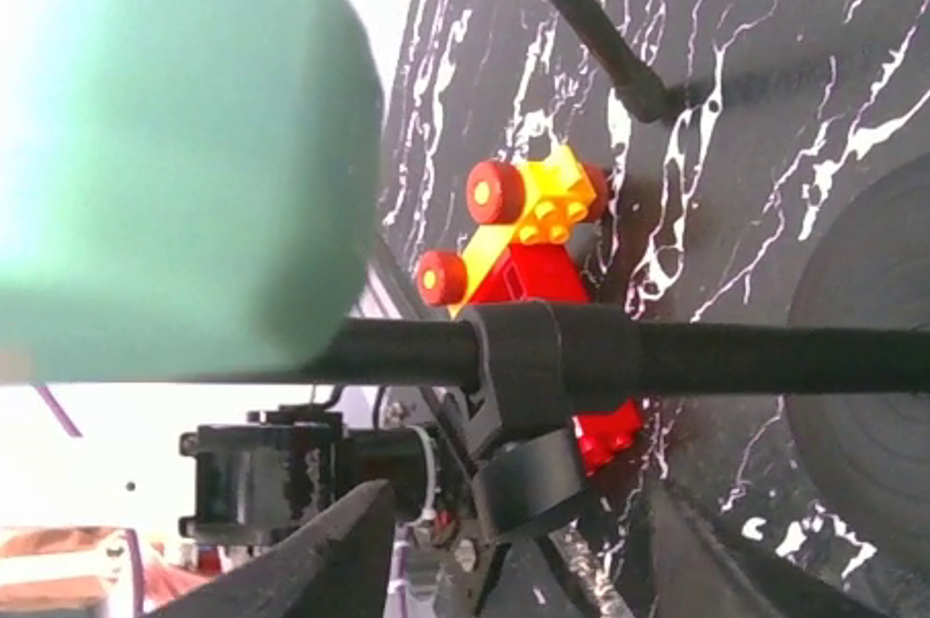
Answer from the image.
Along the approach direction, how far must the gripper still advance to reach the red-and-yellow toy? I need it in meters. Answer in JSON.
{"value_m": 0.203}
